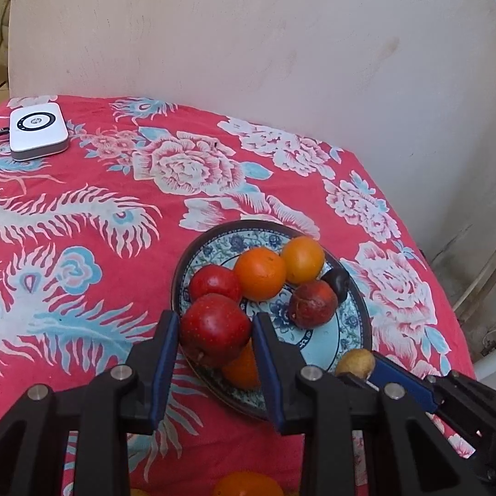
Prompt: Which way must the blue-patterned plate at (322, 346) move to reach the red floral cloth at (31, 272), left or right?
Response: Left.

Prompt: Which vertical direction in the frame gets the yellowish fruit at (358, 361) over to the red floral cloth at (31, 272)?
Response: Up.

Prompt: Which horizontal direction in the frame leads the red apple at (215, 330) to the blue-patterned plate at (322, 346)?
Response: Right.

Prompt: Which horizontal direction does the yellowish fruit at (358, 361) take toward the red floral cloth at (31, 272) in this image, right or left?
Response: Left.

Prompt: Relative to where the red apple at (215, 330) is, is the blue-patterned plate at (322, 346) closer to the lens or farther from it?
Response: Farther.

